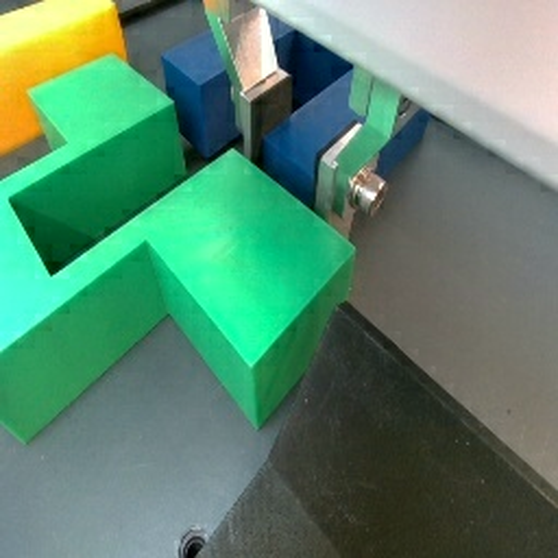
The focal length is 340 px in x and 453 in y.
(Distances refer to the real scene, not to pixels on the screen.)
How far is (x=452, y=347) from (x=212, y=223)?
0.300 ft

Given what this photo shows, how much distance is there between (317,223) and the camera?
0.370 feet

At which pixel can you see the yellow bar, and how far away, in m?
[55,55], 0.188 m

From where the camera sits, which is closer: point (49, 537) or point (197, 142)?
point (49, 537)

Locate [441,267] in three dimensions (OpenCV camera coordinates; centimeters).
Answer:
(7.1, -0.5, 14.2)

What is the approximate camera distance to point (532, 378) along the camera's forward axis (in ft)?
0.381

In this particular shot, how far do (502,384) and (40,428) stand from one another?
0.154 meters

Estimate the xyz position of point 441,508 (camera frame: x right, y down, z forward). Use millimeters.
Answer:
(36, 36, 72)

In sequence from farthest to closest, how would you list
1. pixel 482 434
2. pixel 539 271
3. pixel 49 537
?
pixel 539 271, pixel 49 537, pixel 482 434

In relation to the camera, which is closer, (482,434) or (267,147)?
(482,434)

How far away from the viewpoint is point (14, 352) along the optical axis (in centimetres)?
9.3

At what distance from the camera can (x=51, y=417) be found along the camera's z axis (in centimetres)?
11.1

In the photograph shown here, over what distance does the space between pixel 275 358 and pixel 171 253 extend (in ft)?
0.135

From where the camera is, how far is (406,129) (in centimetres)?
17.0

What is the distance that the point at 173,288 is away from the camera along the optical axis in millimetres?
110

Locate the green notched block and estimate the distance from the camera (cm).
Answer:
[175,253], 10.6 cm

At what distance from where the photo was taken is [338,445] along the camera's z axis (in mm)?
85

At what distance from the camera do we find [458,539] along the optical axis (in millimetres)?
70
